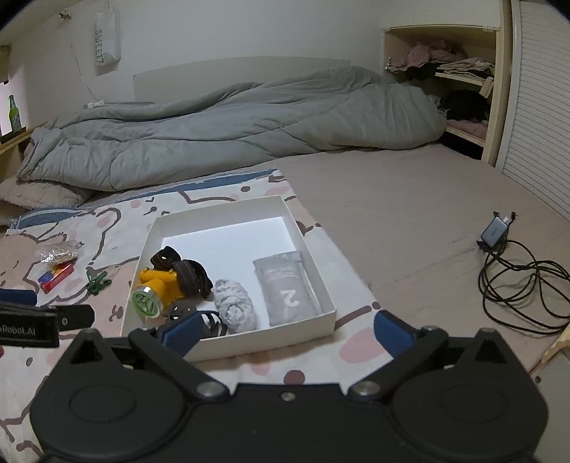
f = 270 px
Given the point at (x=266, y=366) and the point at (x=354, y=285), return the one farther from the camera. The point at (x=354, y=285)
Given the point at (x=280, y=227) and the point at (x=360, y=323), return the one farther from the camera. The point at (x=280, y=227)
Let me know the depth of the point at (x=400, y=199). Around 63.8 centimetres
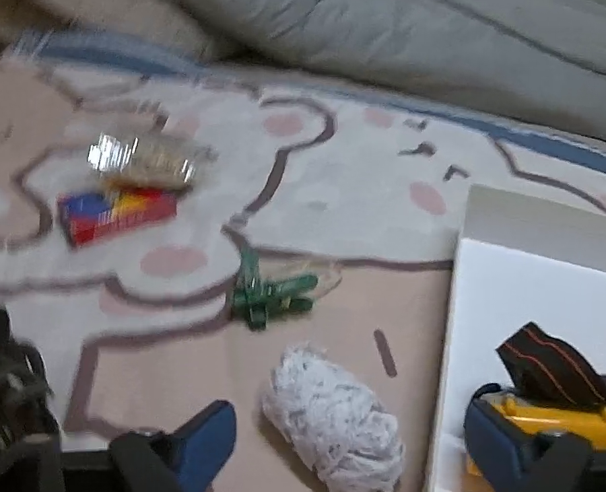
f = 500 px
Given the point at (x=331, y=486) and the point at (x=487, y=355), return the one farther from the camera. The point at (x=487, y=355)
Given the point at (x=113, y=167) and the point at (x=7, y=76), return the one farther from the camera. The point at (x=7, y=76)
Let me know the depth of the point at (x=217, y=78). Around 59.9 centimetres
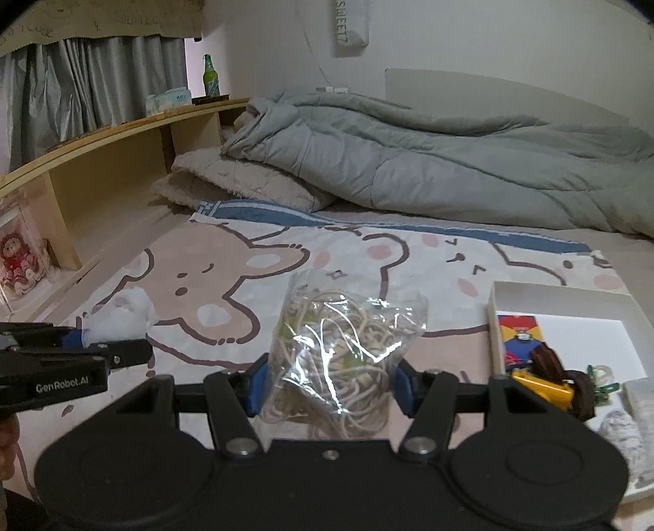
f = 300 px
Given the point at (x=319, y=349) and the point at (x=160, y=108), return the one farther from the camera. The point at (x=160, y=108)
Given the point at (x=172, y=388) and the point at (x=453, y=123), return the one farther from the camera. The point at (x=453, y=123)
Let me know the depth of the point at (x=296, y=261). Around 55.2 centimetres
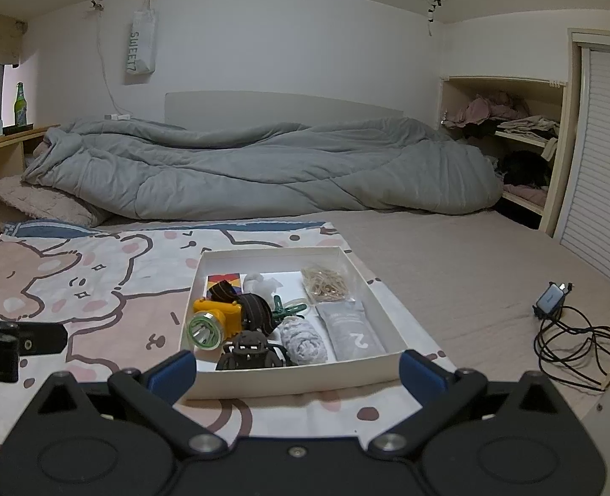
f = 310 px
Given the point at (x=400, y=96) and the point at (x=184, y=190), return the one farther from the camera. The point at (x=400, y=96)
Given the point at (x=561, y=201) and the point at (x=222, y=17), return the one farther from the camera. The point at (x=222, y=17)
Let me know the depth of the point at (x=372, y=322). Around 45.6 centimetres
